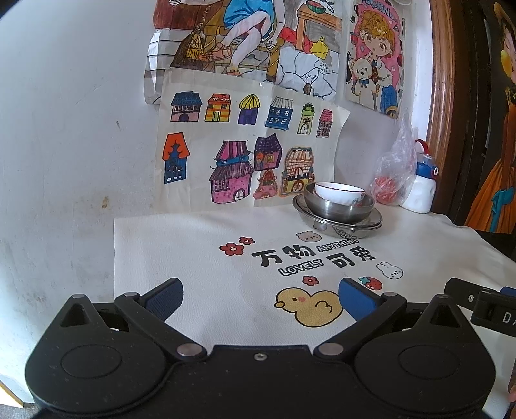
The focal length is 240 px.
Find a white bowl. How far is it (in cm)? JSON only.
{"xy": [341, 194], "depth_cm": 36.5}
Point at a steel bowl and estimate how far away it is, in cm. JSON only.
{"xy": [348, 214], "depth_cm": 36.2}
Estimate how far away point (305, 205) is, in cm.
41.4
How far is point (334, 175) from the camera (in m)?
0.54
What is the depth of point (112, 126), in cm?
28.7
